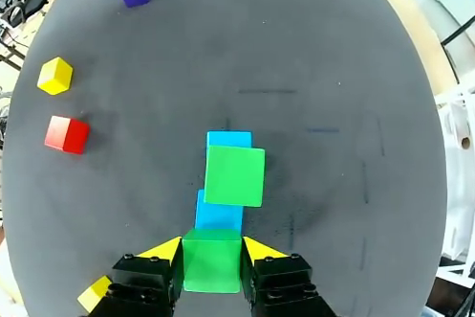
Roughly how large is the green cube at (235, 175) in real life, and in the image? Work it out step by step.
Actual size ≈ 2.9 cm
Edge pixels: (205, 173), (263, 178)
Apparent size = √((263 - 205)² + (178 - 173)²) = 58 px
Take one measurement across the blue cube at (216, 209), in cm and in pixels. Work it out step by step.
Actual size ≈ 2.9 cm
Edge pixels: (196, 208), (241, 212)
Apparent size = √((241 - 196)² + (212 - 208)²) = 45 px
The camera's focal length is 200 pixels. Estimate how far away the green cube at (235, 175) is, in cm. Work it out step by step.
Distance = focal length · actual size / apparent size = 200 · 2.9 / 58 = 10.0 cm
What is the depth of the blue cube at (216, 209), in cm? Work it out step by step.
Distance = focal length · actual size / apparent size = 200 · 2.9 / 45 = 12.9 cm
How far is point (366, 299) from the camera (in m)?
0.142
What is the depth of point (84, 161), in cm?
16.2
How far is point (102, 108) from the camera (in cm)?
16.6
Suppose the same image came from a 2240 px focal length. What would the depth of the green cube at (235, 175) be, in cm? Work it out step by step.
Distance = focal length · actual size / apparent size = 2240 · 2.9 / 58 = 112.0 cm
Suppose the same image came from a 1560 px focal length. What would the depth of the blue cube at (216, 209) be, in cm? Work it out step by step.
Distance = focal length · actual size / apparent size = 1560 · 2.9 / 45 = 100.5 cm
